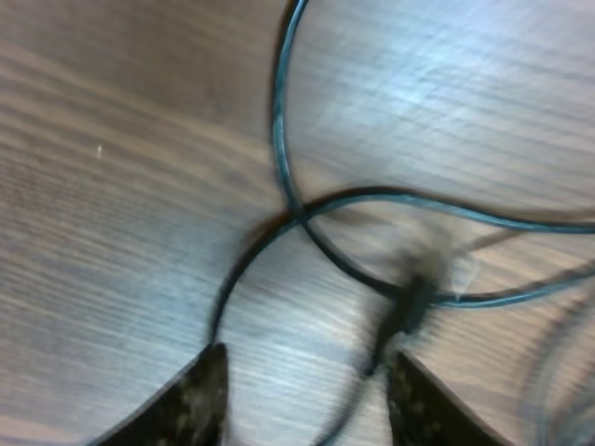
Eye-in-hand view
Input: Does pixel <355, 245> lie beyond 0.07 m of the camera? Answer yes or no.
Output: yes
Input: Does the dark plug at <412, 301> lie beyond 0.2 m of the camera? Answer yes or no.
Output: no
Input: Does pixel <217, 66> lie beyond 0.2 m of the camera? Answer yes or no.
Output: no
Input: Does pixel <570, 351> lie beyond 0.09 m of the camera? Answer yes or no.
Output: yes
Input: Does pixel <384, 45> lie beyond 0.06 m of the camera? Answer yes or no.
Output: yes
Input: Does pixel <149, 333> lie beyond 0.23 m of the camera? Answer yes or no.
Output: no
